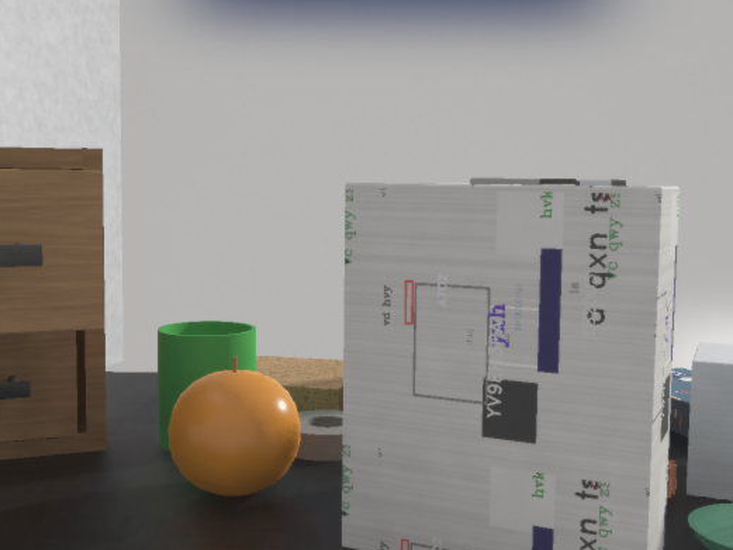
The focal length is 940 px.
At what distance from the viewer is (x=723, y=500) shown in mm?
596

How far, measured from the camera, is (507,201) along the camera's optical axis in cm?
45.4

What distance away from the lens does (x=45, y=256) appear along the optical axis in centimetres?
48.8

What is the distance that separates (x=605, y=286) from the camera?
438mm

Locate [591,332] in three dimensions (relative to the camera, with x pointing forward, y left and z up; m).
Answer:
(0.443, -0.106, -0.027)

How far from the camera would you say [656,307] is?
1.407 ft

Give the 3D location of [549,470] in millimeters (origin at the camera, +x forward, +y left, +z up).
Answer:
(457, -89, -95)

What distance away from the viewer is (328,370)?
0.84m

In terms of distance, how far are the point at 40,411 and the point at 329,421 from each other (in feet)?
0.69

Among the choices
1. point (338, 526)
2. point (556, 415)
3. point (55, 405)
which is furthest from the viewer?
point (55, 405)

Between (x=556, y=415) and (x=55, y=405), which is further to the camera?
(x=55, y=405)

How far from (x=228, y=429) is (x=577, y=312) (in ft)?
0.74

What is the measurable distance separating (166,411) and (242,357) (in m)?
0.07

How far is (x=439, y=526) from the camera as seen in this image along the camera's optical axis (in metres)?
0.48

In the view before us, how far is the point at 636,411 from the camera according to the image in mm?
437

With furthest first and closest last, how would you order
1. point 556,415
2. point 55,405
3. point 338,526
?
1. point 55,405
2. point 338,526
3. point 556,415

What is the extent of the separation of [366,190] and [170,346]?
25.6 centimetres

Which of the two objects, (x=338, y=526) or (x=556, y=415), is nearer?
(x=556, y=415)

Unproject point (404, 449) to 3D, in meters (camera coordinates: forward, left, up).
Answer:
(0.489, -0.020, -0.091)

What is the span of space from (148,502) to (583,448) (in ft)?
0.90

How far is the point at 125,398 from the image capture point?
845mm

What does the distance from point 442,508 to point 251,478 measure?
137 mm
